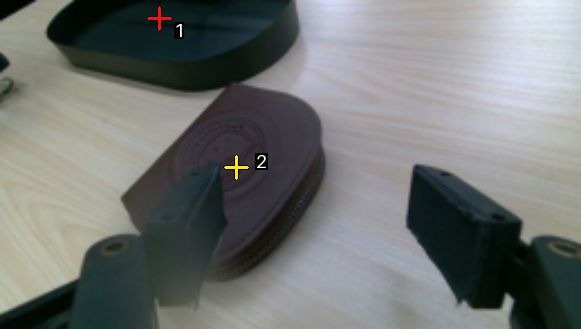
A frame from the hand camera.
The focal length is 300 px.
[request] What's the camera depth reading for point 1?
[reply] 13.6 inches.
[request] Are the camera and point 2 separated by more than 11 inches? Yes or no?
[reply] No.
